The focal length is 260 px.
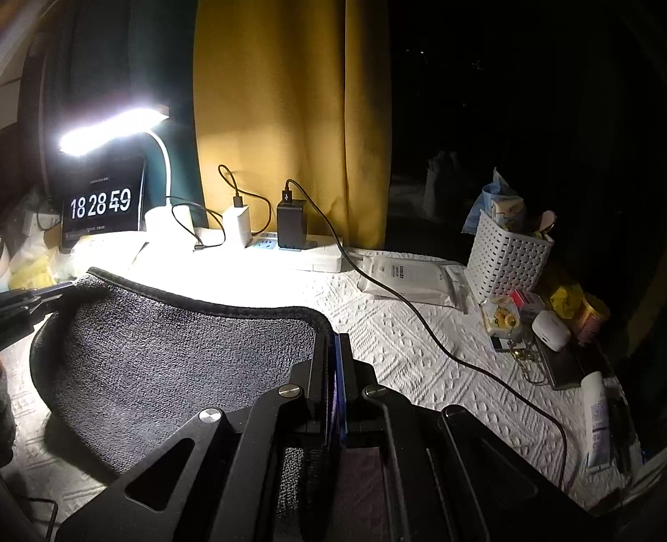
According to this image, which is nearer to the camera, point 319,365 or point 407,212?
point 319,365

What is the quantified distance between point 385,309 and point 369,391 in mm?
246

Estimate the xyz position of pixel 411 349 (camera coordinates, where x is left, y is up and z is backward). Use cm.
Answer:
(-8.7, -8.2, -25.9)

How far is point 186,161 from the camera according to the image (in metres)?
0.39

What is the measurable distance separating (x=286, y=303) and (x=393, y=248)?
22.5 centimetres

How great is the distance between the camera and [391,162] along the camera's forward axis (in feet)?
1.16

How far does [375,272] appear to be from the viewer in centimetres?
35.4

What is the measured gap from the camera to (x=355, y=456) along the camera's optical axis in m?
0.16

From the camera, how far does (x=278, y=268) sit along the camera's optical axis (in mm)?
377

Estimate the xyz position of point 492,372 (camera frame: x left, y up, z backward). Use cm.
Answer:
(-17.6, -10.8, -22.5)

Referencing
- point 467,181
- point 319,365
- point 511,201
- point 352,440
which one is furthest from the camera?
point 467,181

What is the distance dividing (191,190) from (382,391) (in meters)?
0.48

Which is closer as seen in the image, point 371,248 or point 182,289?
point 182,289

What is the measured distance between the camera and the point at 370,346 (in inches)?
10.42

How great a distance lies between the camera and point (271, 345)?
0.463ft

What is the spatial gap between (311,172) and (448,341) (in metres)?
0.30

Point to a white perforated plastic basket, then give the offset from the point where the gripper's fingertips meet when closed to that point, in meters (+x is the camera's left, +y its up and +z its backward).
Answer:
(509, 259), offset (-0.236, 0.054, -0.153)

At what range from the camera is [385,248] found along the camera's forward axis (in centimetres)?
44.6
